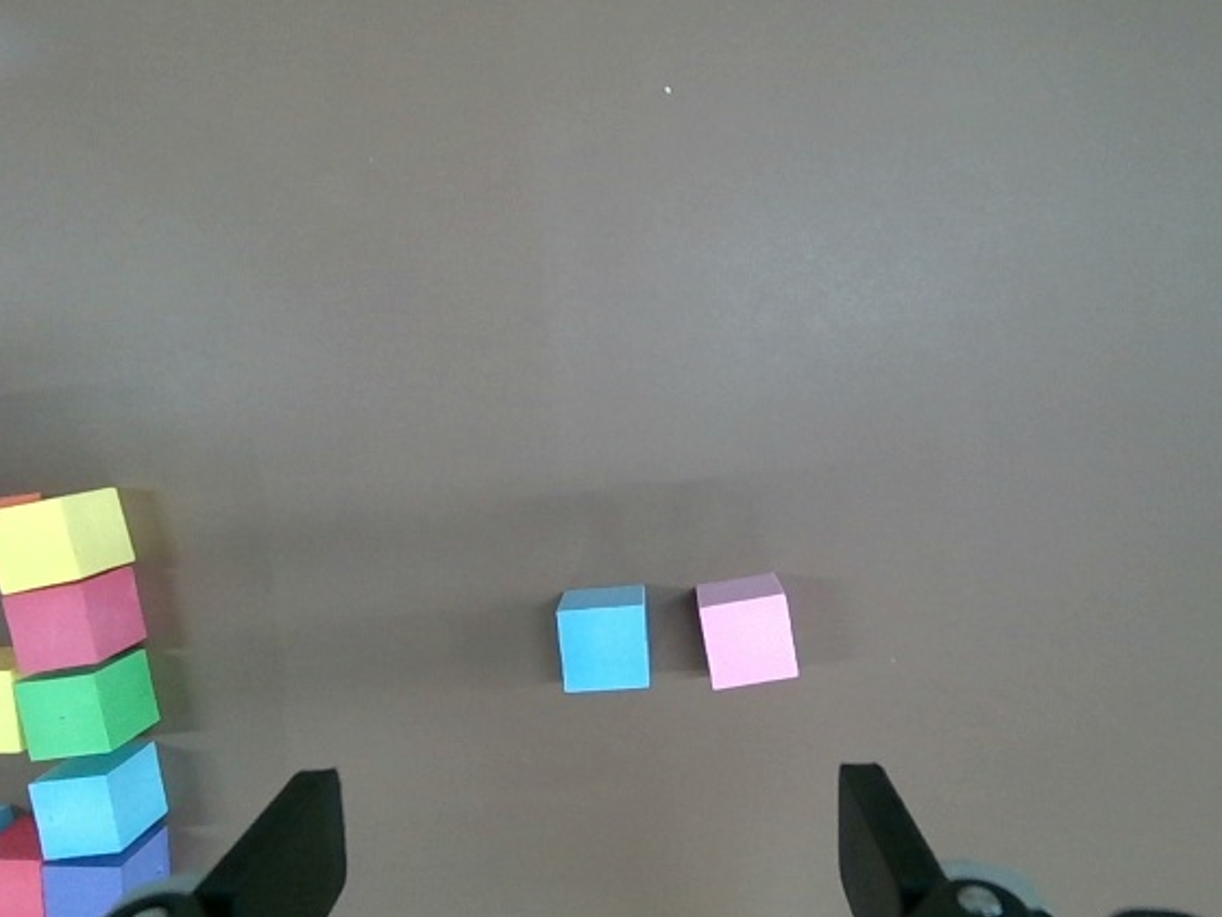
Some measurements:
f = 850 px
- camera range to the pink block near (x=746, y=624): 58.3 centimetres
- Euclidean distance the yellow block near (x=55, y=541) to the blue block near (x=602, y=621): 38.8 centimetres
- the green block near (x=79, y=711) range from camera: 60.3 centimetres
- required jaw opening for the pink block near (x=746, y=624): 6.0 centimetres
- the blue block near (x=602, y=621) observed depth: 58.8 centimetres
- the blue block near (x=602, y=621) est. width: 6.1 centimetres
